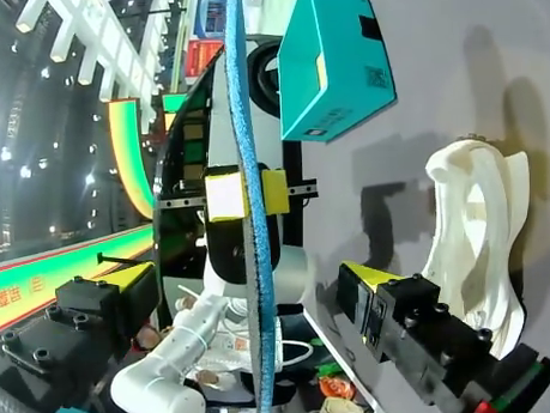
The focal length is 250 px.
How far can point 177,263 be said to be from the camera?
271.7 centimetres

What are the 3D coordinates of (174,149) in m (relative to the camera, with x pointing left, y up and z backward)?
(1.099, 0.620, -2.579)

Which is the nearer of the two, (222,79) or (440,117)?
(440,117)

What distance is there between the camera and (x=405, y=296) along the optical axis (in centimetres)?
7.1

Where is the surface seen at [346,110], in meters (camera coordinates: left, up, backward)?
(-0.147, 0.186, -0.466)

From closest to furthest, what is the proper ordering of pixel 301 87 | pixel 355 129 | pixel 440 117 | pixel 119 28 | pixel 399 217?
pixel 440 117, pixel 399 217, pixel 355 129, pixel 301 87, pixel 119 28

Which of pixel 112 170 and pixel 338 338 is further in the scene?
pixel 112 170

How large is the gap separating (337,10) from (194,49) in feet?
24.541

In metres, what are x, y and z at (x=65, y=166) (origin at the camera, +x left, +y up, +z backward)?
(5.158, 0.828, -4.667)

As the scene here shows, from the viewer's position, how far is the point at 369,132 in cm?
50.0

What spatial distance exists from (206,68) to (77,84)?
4.965 metres

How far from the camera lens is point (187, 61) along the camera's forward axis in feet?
20.293

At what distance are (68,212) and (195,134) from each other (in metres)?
4.967

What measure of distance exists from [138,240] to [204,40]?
20.248 ft

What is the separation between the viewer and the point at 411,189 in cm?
37.7

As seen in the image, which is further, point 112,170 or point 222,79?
point 112,170

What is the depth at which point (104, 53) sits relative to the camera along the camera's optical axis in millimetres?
5001

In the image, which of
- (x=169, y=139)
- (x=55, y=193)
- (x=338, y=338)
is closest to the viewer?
(x=338, y=338)

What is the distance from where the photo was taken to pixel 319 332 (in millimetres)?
803

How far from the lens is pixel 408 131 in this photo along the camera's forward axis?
0.372 m

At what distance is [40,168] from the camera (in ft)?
12.668

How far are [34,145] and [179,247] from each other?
4583mm

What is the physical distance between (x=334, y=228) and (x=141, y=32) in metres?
8.341
